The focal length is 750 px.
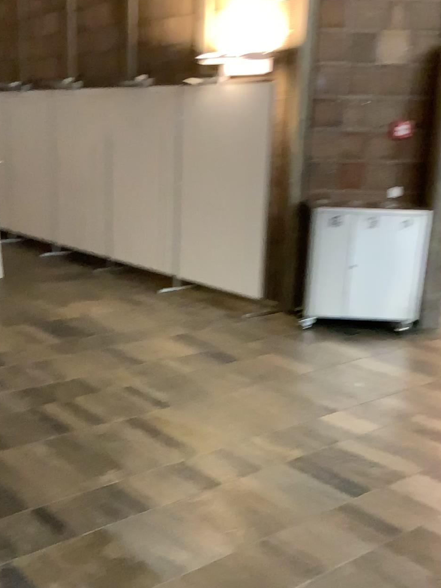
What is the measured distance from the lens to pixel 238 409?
4.30m

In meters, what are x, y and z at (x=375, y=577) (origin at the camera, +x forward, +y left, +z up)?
(2.70, -0.56, -1.04)

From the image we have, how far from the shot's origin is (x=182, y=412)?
4207 millimetres

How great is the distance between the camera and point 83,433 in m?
3.85

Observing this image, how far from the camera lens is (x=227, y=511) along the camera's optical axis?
10.3 ft

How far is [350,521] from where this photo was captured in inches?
122

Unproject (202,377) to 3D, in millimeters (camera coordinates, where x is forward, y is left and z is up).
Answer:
(4810, 113, -543)

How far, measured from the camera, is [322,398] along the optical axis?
453 centimetres

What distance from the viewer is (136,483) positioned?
3.35 m

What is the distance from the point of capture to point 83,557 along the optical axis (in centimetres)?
273

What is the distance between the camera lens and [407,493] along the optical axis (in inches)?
132
